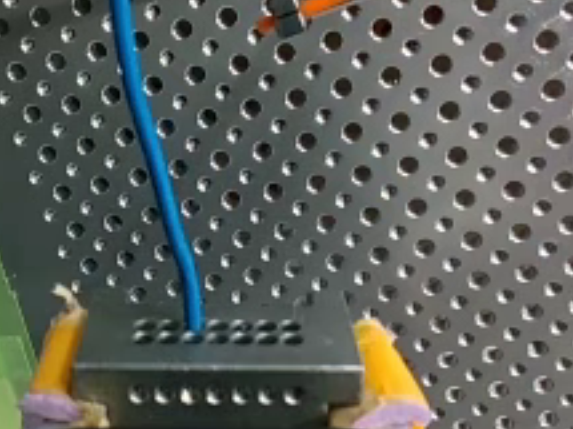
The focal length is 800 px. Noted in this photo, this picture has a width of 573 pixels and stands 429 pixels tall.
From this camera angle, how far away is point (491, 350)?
15.33 inches

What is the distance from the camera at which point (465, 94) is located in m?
0.34

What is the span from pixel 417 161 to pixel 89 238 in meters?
0.16

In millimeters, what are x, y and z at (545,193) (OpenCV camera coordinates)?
(109, -9, 353)

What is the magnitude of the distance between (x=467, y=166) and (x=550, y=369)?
109 mm

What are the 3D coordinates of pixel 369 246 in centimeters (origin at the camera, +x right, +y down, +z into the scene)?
(3.7, 1.5, 37.0)

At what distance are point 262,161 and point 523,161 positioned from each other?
110 millimetres

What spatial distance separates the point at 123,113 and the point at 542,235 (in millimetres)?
191

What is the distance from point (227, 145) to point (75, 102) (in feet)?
0.24

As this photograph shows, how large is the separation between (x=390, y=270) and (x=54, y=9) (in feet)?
0.62

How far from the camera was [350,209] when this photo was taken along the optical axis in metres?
0.36

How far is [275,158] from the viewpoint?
0.36 meters

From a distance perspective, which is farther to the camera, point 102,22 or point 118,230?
point 118,230

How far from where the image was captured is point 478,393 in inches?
15.57

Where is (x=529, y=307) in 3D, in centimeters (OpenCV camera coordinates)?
(11.0, 4.3, 38.1)

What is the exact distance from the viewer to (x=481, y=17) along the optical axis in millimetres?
326

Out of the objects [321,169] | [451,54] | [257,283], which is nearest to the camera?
[451,54]

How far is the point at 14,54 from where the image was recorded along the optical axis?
0.35 m

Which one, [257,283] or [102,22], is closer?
[102,22]

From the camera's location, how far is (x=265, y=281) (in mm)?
383

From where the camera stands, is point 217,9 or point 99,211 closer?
point 217,9

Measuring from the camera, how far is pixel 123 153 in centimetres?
36.3

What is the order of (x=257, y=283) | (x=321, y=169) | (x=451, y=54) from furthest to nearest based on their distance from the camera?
1. (x=257, y=283)
2. (x=321, y=169)
3. (x=451, y=54)
